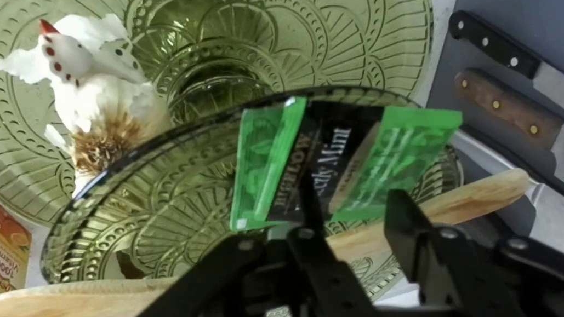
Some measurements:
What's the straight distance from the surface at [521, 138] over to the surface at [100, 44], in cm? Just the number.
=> 34.4
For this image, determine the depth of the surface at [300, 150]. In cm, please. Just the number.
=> 14.9
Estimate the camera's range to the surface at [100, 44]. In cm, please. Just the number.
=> 20.0
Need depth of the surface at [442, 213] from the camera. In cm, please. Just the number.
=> 20.9
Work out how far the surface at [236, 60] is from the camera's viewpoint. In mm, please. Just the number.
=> 260
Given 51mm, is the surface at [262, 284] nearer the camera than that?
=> Nope.
